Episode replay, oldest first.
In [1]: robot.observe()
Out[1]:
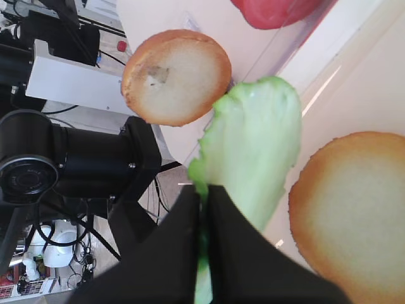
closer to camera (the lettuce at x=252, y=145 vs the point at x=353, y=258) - the lettuce at x=252, y=145
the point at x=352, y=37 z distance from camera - 20 cm
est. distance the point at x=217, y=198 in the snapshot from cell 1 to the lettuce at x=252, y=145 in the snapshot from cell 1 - 5 cm
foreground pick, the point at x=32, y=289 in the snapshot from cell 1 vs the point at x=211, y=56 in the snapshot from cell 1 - the point at x=211, y=56 in the snapshot from cell 1
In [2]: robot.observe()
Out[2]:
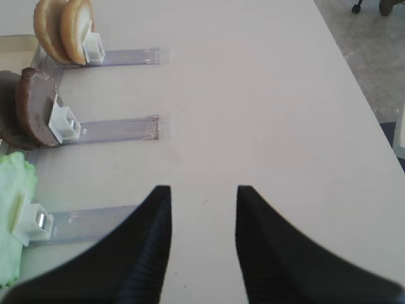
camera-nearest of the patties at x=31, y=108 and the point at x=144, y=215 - the point at x=144, y=215
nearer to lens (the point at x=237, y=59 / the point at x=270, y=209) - the point at x=270, y=209
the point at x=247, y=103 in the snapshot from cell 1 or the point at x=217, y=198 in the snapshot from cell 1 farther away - the point at x=247, y=103 in the snapshot from cell 1
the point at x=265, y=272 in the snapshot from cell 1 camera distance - 6 cm
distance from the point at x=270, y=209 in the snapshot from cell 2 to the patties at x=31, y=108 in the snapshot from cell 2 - 31 cm
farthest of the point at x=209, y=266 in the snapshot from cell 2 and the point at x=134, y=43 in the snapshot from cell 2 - the point at x=134, y=43 in the snapshot from cell 2
